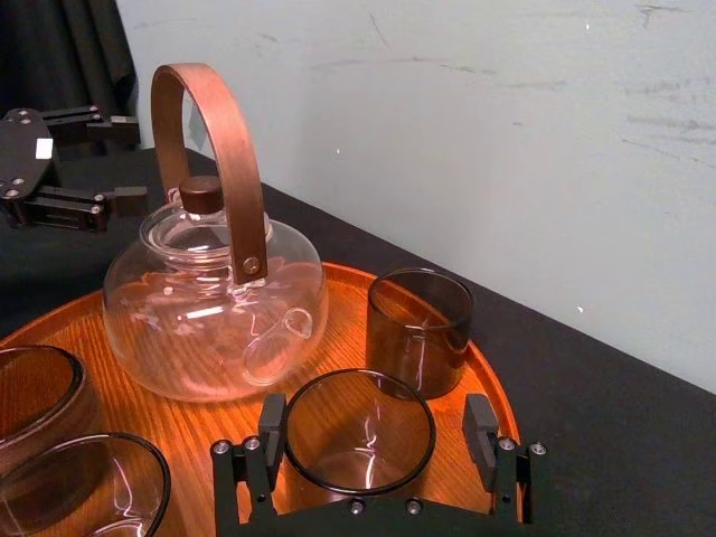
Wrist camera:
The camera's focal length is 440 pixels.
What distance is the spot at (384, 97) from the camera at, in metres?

0.430 m

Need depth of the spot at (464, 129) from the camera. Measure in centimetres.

37.8 cm

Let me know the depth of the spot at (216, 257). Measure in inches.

9.8 in

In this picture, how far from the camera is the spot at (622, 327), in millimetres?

339 mm

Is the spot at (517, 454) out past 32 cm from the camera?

nope

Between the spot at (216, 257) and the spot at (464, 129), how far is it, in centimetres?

24.4 cm

